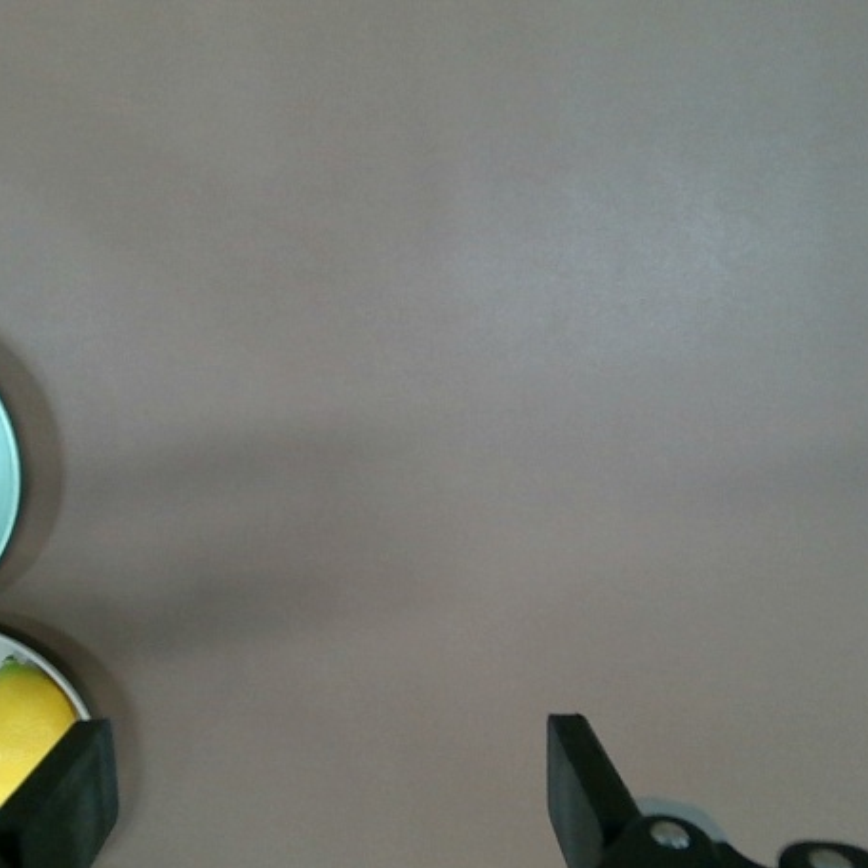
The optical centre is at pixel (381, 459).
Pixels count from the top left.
**What move, in cm along the camera axes (x right, y down, z forward), would bring the gripper's fingertips exactly to the lemon?**
(-19.7, 8.5, 25.5)

